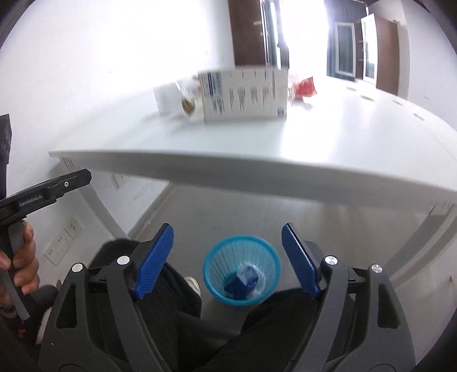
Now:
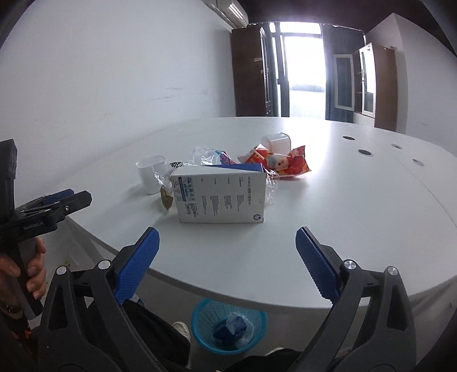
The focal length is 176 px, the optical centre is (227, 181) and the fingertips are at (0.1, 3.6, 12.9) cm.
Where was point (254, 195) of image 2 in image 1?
[278, 90]
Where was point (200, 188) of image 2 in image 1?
[228, 81]
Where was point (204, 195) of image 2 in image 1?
[231, 87]
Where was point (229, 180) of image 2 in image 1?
[256, 74]
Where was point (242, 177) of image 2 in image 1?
[266, 71]
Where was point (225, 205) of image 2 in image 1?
[251, 98]
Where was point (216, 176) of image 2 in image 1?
[243, 70]
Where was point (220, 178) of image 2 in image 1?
[247, 72]
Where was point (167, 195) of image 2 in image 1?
[189, 104]
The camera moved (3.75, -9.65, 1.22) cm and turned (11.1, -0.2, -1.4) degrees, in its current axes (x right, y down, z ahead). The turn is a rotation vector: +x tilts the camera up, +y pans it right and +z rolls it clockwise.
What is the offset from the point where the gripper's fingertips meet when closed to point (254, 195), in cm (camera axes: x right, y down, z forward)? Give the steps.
Same point in image 1: (278, 90)
Lens distortion: too large to triangulate
Depth by eye: about 21.4 cm
Right of the camera = (x - centre x) * depth / focal length = (254 - 227) * 21.4 / 176 = 3.3 cm
Down from the camera = (y - centre y) * depth / focal length = (195 - 181) * 21.4 / 176 = 1.7 cm
Offset = (right, down, depth) - fingertips = (3.3, 1.7, 21.4) - (0.1, 3.6, 12.9) = (3.2, -1.9, 8.5) cm
Between the fingers? no
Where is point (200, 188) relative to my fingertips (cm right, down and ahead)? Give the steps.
Same point in image 1: (228, 81)
Lens distortion: too large to triangulate
Depth by eye: about 20.9 cm
Right of the camera = (x - centre x) * depth / focal length = (200 - 227) * 20.9 / 176 = -3.2 cm
Down from the camera = (y - centre y) * depth / focal length = (188 - 181) * 20.9 / 176 = 0.8 cm
Offset = (right, down, depth) - fingertips = (-3.2, 0.8, 20.9) - (0.1, 3.6, 12.9) = (-3.3, -2.8, 8.0) cm
Between the fingers? no
